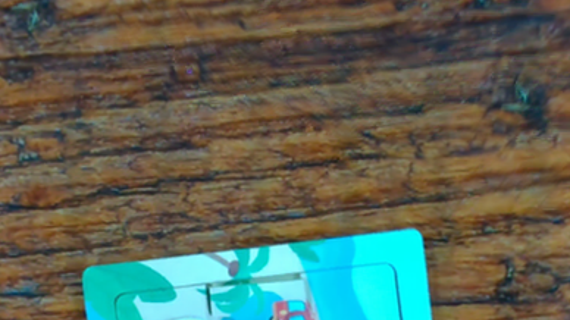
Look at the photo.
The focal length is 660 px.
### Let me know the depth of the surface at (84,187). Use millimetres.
approx. 291 millimetres

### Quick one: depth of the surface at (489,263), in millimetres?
approx. 291 millimetres

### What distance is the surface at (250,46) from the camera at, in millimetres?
approx. 290 millimetres

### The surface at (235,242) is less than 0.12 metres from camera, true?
no

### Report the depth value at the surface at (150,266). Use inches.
approx. 11.3 inches

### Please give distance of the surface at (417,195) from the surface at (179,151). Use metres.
approx. 0.106 metres

